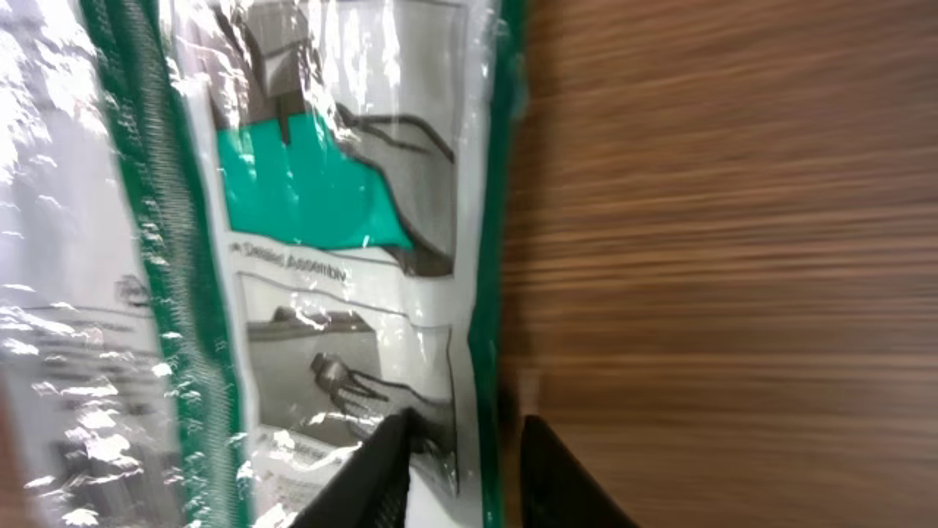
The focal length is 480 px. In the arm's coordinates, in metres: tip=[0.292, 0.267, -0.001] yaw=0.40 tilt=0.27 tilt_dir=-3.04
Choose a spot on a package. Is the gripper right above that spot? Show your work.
Package: pixel (255, 144)
Spot straight below the gripper: (467, 426)
Offset right in the image ≈ -0.042 m
Offset up in the image ≈ 0.056 m
Image right, in the arm's axes = (cos(yaw), sin(yaw)) = (cos(0.40), sin(0.40)) = (0.921, 0.389)
Image up, in the arm's axes = (-sin(yaw), cos(yaw)) = (-0.389, 0.921)
Move = offset right × image right + offset up × image up = -0.042 × (0.921, 0.389) + 0.056 × (-0.389, 0.921) = (-0.060, 0.035) m
Goal = tip + move = (0.292, 0.267) + (-0.060, 0.035) = (0.232, 0.302) m
Length of the move = √((-0.060)² + 0.035²) = 0.069 m
Lined up (within 0.02 m)? 0.069 ≥ 0.02, so no
